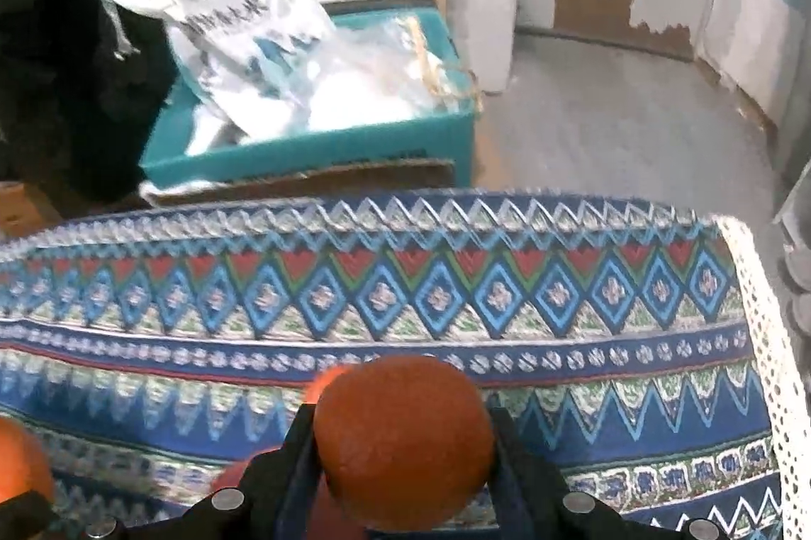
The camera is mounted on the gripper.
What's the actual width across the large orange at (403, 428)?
About 4 centimetres.
